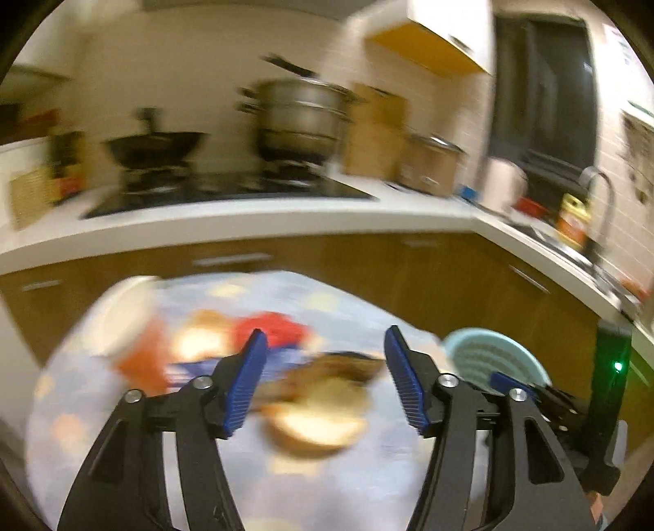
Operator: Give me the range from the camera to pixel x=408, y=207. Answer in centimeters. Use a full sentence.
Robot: The distance between the lens and pixel x=408, y=207 is 64.1 cm.
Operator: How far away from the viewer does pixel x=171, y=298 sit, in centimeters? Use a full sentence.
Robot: The distance between the lens and pixel x=171, y=298 is 33.1 cm.
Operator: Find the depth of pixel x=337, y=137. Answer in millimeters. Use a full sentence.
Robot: Looking through the camera, pixel x=337, y=137 is about 672 mm away.
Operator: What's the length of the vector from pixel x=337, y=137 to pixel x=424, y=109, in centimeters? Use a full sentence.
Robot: A straight line from pixel x=337, y=137 to pixel x=424, y=109 would be 77.5 cm long.
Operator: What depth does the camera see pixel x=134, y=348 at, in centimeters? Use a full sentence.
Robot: The distance between the lens and pixel x=134, y=348 is 14.7 cm.
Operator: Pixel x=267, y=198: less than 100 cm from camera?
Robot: yes
